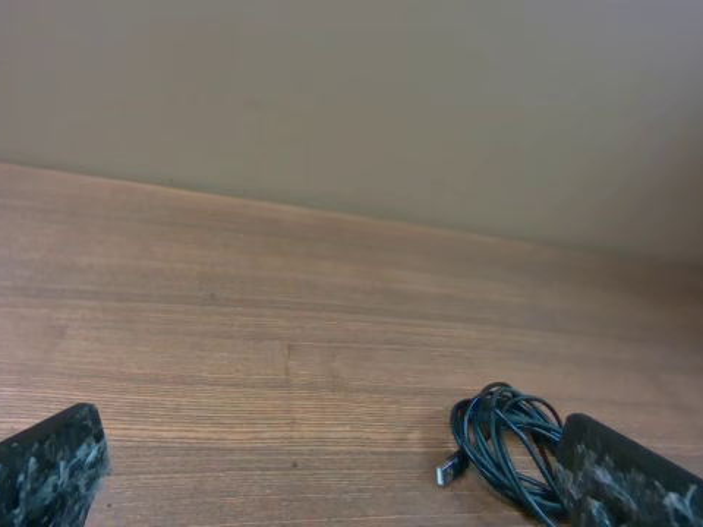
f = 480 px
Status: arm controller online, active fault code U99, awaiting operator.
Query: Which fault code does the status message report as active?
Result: The active fault code is U99.
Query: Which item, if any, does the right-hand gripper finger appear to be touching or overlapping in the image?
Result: The coiled cable
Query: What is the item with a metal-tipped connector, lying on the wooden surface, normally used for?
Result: Connecting electronic devices
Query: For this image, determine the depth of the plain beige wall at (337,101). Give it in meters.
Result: 0.580 metres
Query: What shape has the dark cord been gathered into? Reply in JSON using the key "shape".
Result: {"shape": "coil"}
